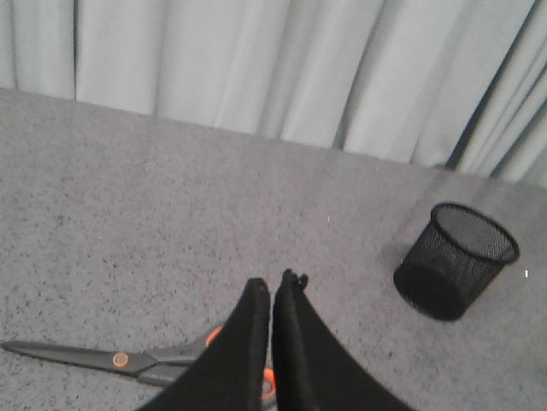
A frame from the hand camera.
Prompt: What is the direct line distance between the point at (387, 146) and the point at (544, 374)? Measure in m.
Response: 0.391 m

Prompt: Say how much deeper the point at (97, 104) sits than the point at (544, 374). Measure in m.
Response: 0.153 m

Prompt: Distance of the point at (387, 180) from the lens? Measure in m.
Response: 0.675 m

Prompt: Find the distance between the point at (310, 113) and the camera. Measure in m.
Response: 0.650 m

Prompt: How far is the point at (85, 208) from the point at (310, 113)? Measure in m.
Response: 0.359 m

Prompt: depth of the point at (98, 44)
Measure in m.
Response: 0.533 m

